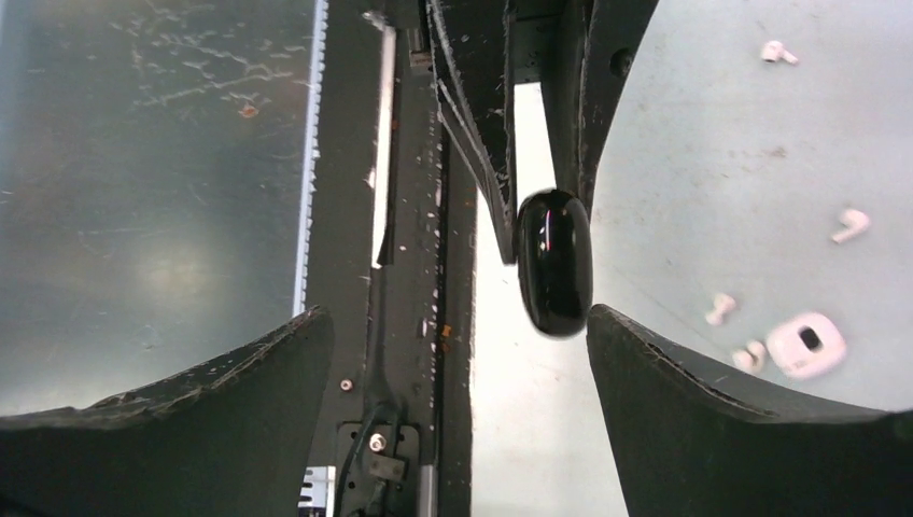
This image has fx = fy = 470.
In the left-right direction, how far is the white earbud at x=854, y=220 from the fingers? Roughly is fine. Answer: 338mm to the right
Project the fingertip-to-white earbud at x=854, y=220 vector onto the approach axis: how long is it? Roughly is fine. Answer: 193mm
